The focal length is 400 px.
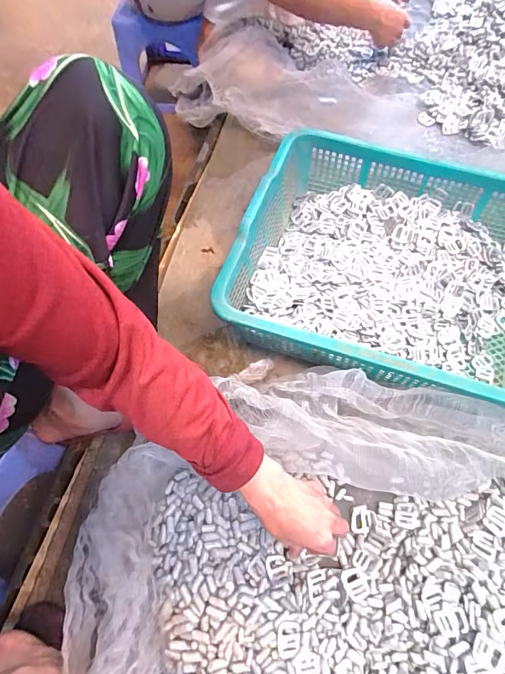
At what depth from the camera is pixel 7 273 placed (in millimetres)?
217

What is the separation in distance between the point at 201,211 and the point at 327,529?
0.576m

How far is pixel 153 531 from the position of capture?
496 millimetres

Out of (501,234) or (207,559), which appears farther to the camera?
(501,234)

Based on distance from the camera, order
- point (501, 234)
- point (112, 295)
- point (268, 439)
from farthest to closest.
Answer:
point (501, 234) > point (268, 439) > point (112, 295)

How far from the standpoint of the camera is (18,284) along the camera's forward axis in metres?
0.224

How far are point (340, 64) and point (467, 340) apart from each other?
74.0cm

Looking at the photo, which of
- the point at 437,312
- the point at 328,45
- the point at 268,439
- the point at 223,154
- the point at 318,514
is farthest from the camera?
the point at 328,45

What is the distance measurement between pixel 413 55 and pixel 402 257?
700 millimetres

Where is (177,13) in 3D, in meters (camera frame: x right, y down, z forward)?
(-0.157, -0.693, 0.885)

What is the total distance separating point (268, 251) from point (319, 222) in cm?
13.2

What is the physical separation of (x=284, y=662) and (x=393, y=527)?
19.3 cm

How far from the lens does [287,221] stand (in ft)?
2.355

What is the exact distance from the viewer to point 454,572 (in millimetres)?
425

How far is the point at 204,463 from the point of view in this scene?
37.5 centimetres

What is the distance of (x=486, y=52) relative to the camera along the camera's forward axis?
890 mm

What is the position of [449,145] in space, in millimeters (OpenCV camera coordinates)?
(427, -413, 832)

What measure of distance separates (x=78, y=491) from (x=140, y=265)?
33.8 cm

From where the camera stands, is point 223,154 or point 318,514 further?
point 223,154

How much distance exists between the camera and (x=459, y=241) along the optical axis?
63.0cm

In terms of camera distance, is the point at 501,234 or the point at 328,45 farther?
the point at 328,45

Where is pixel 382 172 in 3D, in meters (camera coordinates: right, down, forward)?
(0.227, -0.284, 0.676)

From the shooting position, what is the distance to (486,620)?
379mm
